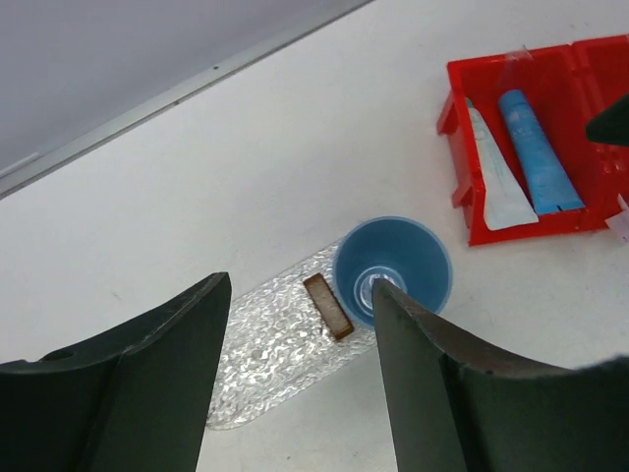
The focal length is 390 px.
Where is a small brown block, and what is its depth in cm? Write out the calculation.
Location: (317, 287)
Edge pixels: (311, 277), (346, 335)
Apparent size = √((346 - 311)² + (335 - 277)²) = 68 px
Physical size ≈ 5.8 cm
Distance from the camera = focal length · physical size / apparent size = 390 · 5.8 / 68 = 33.3 cm
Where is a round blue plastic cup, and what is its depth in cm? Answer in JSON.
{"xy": [396, 250], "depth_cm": 35.5}
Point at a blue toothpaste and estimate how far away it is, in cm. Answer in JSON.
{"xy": [553, 194], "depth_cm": 37.4}
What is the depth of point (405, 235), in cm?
31.4
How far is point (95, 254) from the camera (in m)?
0.456
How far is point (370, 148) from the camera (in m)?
0.453
